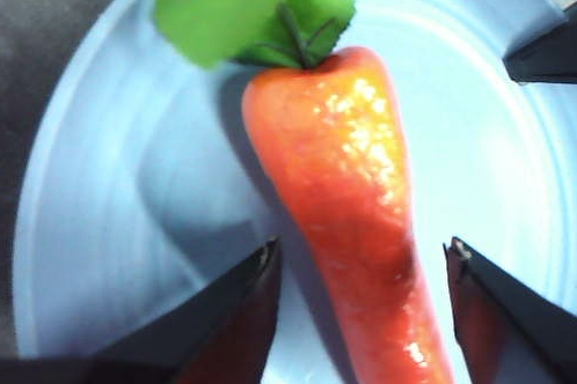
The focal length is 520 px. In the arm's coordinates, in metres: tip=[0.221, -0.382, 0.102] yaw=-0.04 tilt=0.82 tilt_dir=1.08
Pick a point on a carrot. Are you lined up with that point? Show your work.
Carrot: pixel (351, 208)
Going straight down, the gripper lands at: (332, 268)
Error right in the image: about 0.001 m
Error up in the image: about 0.015 m
Image right, in the arm's axes = (cos(yaw), sin(yaw)) = (cos(-0.04), sin(-0.04)) = (0.999, -0.040)
Image up, in the arm's axes = (-sin(yaw), cos(yaw)) = (0.040, 0.999)
Move = error right * image right + error up * image up = 0.001 * (0.999, -0.040) + 0.015 * (0.040, 0.999) = (0.002, 0.015) m
Goal = tip + move = (0.221, -0.382) + (0.002, 0.015) = (0.223, -0.367) m
Distance to move = sqrt(0.002^2 + 0.015^2) = 0.015 m
Lined up (within 0.02 m)? 0.015 < 0.02, so yes
